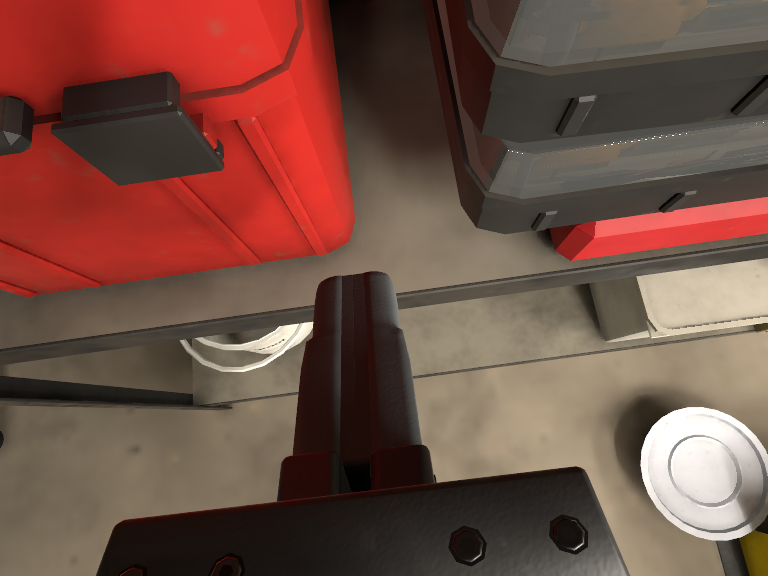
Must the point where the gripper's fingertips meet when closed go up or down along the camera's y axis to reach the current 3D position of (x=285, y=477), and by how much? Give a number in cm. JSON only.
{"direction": "down", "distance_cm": 2.9}

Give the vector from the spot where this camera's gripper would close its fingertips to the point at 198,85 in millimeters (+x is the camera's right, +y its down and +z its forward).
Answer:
(-52, -67, 19)

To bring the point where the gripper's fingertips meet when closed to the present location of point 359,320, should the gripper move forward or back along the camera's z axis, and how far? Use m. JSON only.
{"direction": "back", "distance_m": 0.020}

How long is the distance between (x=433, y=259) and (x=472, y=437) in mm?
846

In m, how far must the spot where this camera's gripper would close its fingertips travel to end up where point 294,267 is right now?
0.18

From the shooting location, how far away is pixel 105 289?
1.022ft

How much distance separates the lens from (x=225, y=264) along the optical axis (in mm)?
303

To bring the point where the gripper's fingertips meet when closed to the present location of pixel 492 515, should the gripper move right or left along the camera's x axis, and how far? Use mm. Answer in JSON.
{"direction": "right", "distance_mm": 22}

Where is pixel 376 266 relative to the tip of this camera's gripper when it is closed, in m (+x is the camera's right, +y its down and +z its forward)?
(0.002, -0.016, 0.174)

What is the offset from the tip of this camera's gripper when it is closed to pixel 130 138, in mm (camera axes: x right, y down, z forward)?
(-71, -49, 15)

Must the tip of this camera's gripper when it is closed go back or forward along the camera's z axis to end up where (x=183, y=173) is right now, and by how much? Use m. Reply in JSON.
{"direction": "forward", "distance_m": 0.037}

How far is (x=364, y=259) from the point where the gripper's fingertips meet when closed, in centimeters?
17.7

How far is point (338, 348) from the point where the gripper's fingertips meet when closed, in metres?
0.03

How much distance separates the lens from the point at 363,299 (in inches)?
4.56

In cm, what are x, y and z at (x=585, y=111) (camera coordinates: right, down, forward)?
(7.0, -6.1, 16.2)

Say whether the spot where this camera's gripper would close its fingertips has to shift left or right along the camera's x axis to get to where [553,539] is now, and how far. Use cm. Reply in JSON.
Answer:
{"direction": "right", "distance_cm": 2.9}

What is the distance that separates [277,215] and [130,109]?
0.355 ft

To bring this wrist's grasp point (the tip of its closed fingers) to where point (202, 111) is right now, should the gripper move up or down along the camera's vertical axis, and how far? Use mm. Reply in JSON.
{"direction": "up", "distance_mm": 62}

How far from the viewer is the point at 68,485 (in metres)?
1.08

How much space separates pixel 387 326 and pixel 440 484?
0.148 feet
